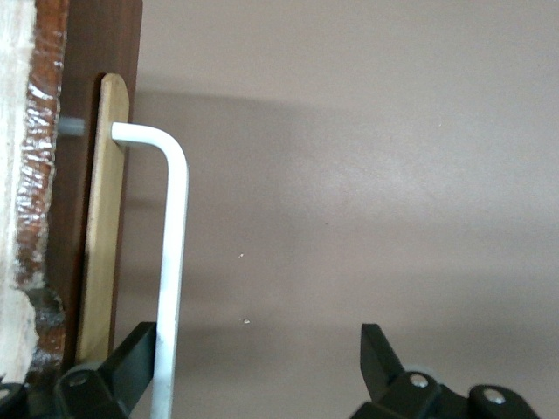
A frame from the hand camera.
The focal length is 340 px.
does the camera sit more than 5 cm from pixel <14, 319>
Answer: yes
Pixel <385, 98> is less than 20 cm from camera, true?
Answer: no
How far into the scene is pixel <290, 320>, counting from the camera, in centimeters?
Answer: Estimated at 28.3 cm.
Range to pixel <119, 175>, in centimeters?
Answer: Around 14.7 cm.
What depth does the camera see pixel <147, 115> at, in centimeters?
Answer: It's about 27.9 cm away.
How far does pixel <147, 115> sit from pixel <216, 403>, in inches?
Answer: That's roughly 9.6 in.
